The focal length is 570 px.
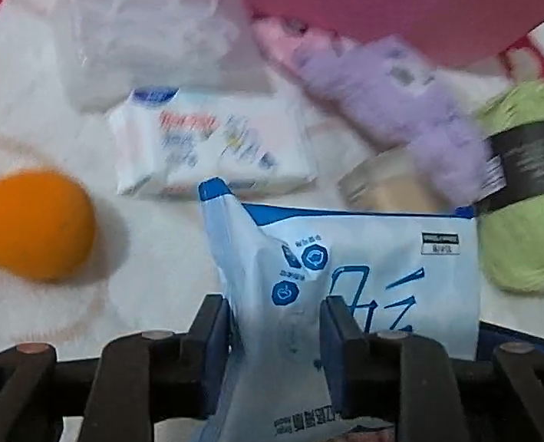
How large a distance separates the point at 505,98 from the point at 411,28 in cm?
7.1

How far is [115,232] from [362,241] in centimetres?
10.8

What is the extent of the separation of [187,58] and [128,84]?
0.094ft

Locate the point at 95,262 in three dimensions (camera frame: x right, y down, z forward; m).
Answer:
(-0.069, 0.017, 0.216)

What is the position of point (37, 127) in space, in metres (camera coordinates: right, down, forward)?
(-0.098, -0.038, 0.223)

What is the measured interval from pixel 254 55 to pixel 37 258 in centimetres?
14.5

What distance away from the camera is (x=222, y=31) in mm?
257

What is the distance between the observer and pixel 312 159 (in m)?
0.291

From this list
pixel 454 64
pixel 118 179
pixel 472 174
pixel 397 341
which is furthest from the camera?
pixel 454 64

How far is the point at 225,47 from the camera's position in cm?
25.6

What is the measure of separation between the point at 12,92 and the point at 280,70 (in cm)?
14.4

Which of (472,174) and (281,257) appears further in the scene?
(472,174)

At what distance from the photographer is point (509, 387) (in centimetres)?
8.5

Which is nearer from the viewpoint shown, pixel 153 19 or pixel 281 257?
pixel 281 257

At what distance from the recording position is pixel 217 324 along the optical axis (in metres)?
0.126

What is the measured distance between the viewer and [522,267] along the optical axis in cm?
29.7

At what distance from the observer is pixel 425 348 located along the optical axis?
99 mm

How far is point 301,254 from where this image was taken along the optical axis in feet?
0.510

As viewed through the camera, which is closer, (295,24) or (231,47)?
(231,47)

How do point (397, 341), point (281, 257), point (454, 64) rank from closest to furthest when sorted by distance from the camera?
point (397, 341), point (281, 257), point (454, 64)

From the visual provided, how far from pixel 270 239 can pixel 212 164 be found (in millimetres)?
96

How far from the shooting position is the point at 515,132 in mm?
302

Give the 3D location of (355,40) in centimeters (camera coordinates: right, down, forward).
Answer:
(5.2, -11.1, 33.8)
